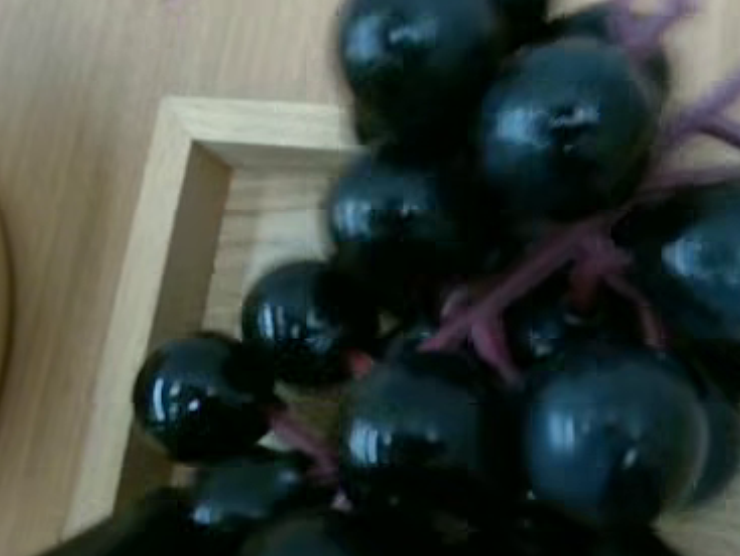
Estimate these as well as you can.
Input: In this picture, how far from the camera is the wooden tray at x=156, y=287? Report lengths in millimeters. Answer in JSON.
Output: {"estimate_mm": 139}
Input: Give me the range from the camera to the spot at x=77, y=405. Report lengths in millimeters. Answer in JSON.
Output: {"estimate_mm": 164}
Input: distance from camera to the spot at x=577, y=208? Report lengths in millimeters. Answer in JSON.
Output: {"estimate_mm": 89}
Input: Distance of the spot at x=275, y=160 from the lens? Report lengths in millimeters. Answer in JSON.
Output: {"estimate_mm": 142}
Input: What is the distance between the camera and the spot at x=228, y=266? Report lengths in millimeters. Answer in JSON.
Output: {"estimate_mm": 149}
Input: Looking at this photo, what's the depth of the spot at x=452, y=452? Report lengths in millimeters. Answer in JSON.
Output: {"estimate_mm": 89}
